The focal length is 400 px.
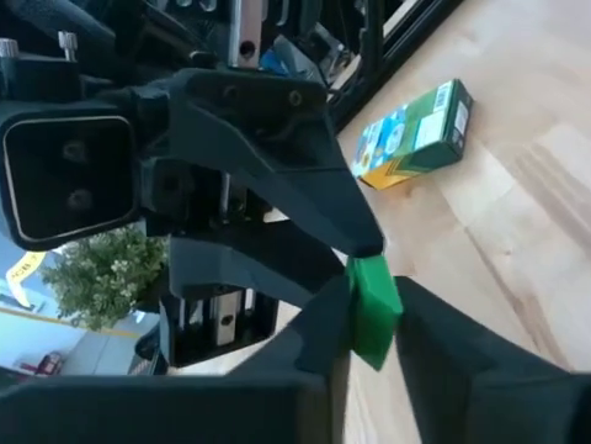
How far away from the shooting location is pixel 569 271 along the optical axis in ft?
0.63

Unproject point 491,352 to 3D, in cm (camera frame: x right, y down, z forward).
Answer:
(3.2, 2.1, 6.2)

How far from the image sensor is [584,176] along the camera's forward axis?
0.21m

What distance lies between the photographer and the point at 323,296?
9.1cm

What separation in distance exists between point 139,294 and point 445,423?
0.58 meters

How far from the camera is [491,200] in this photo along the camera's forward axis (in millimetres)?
263

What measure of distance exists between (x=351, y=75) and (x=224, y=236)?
476 mm

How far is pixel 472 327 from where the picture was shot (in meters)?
0.07

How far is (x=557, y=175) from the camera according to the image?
0.23 meters

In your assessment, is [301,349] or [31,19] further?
[31,19]

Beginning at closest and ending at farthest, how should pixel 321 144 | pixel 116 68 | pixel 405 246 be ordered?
1. pixel 321 144
2. pixel 116 68
3. pixel 405 246

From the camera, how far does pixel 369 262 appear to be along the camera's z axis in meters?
0.10

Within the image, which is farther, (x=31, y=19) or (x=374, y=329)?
(x=31, y=19)

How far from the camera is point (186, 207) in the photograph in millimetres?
165

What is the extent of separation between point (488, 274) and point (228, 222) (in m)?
0.16

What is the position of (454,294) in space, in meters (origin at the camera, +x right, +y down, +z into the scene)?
(0.104, 0.047, 0.249)

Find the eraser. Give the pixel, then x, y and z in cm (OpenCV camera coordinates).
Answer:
[373,318], at (1.8, 2.2, 9.1)

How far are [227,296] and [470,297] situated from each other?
0.487 ft
